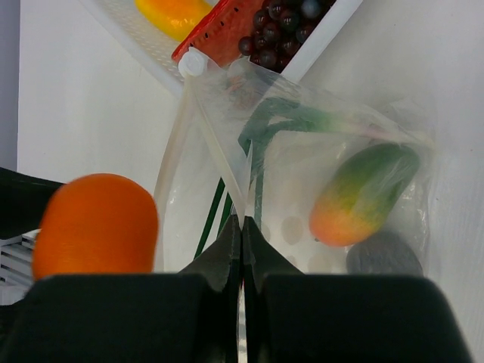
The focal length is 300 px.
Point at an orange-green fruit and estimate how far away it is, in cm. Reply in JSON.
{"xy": [353, 207], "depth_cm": 27.1}
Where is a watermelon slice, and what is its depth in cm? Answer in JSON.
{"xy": [215, 37], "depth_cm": 32.4}
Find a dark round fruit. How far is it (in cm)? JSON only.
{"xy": [271, 29], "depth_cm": 29.4}
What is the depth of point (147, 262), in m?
0.148
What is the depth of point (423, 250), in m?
0.296
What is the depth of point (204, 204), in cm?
41.3
